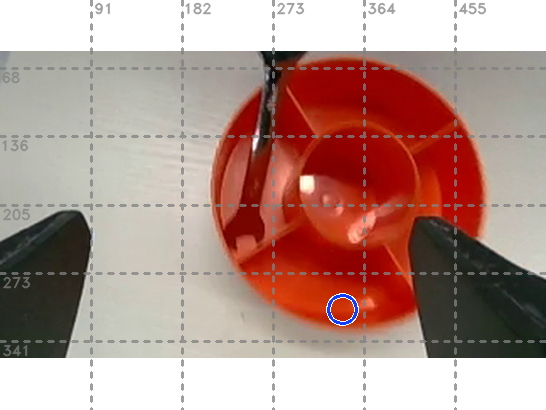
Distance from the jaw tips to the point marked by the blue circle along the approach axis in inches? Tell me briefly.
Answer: 3.8 inches or so.
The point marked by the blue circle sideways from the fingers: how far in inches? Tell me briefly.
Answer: Roughly 1.8 inches to the right.
